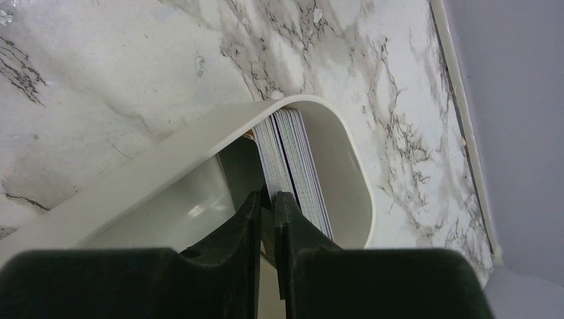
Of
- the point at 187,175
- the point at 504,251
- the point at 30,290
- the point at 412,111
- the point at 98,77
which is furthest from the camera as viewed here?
the point at 504,251

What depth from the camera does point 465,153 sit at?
382mm

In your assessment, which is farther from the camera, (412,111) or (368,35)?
(412,111)

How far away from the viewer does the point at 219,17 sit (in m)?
0.179

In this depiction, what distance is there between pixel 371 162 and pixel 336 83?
0.087 metres

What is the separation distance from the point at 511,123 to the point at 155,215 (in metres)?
0.415

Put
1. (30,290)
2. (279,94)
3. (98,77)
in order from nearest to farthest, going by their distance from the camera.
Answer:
(30,290), (98,77), (279,94)

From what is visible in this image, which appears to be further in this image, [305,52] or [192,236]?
[305,52]

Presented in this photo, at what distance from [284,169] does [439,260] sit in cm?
11.7

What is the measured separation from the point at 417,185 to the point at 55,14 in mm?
338

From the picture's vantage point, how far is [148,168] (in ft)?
0.447

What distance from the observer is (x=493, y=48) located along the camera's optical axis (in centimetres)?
31.9

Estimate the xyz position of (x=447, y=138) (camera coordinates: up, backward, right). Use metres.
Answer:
(0.028, -0.352, 0.201)

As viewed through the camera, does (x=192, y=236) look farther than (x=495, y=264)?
No

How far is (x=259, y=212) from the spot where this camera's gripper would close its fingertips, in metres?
0.030

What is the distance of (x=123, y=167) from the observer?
6.27 inches

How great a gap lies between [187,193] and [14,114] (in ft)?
0.303

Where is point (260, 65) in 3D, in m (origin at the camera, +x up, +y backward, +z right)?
(0.066, -0.199, -0.016)

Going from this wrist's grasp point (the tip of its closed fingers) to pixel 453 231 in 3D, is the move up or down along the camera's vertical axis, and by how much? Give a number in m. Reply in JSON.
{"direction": "down", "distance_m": 0.078}

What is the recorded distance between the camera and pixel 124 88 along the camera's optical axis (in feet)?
0.511

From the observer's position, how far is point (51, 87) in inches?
5.45

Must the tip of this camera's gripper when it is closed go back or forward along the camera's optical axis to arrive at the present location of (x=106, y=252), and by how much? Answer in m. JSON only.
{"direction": "back", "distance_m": 0.116}

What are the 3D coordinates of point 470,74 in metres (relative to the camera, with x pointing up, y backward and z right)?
(0.107, -0.353, 0.230)

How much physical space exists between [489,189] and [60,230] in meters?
0.522

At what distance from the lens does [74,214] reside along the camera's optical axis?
126mm

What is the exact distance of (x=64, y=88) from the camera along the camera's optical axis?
0.464ft

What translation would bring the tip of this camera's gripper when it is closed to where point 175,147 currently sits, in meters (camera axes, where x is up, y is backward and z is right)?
(0.026, 0.004, -0.048)
